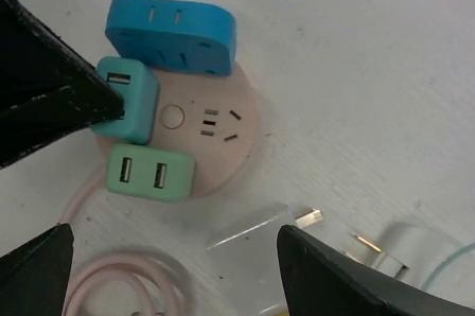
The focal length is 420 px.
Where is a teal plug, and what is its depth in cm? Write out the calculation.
Pixel: (133, 100)
Endpoints: (120, 139), (130, 60)
Size in pixels = √((130 - 120)² + (139 - 60)²) = 80 px
Physical size ≈ 4.0 cm
Distance = focal length × physical size / size in pixels = 420 × 4.0 / 80 = 21.0 cm
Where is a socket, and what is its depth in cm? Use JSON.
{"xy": [229, 137], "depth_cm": 24.6}
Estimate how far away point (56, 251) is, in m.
0.13
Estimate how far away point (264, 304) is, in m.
0.24
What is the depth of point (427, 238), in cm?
24.3
